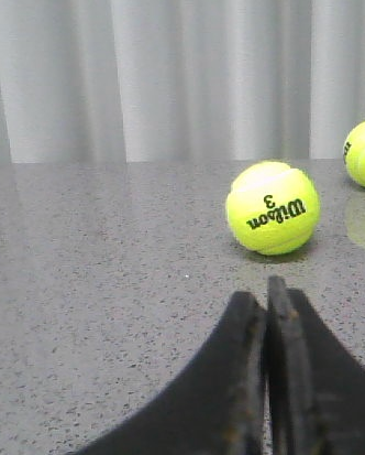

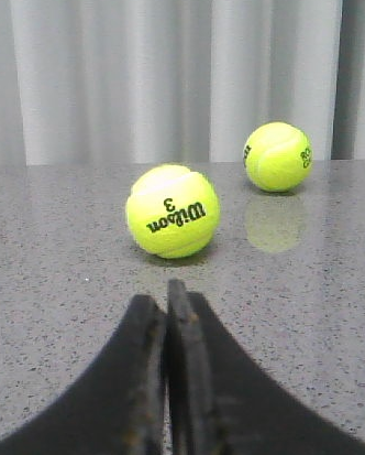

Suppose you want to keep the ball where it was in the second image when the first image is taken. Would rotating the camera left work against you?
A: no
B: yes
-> B
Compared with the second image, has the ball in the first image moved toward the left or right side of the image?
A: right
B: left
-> A
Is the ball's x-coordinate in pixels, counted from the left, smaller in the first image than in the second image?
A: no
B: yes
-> A
